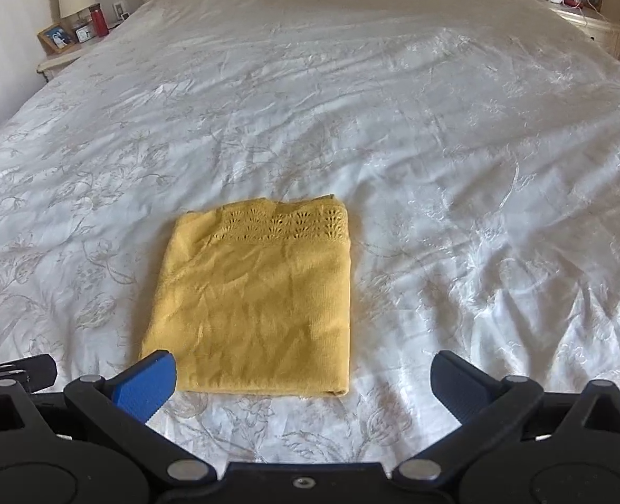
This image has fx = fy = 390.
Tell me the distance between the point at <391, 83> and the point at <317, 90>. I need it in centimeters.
Estimated: 14.2 centimeters.

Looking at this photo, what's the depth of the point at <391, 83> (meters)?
0.686 meters, roughly.

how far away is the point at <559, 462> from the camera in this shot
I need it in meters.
It's 0.050 meters away.

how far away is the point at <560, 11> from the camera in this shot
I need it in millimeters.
About 1179 millimeters.

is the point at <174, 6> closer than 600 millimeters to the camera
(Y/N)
N.

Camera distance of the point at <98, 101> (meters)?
It's about 0.814 meters away.

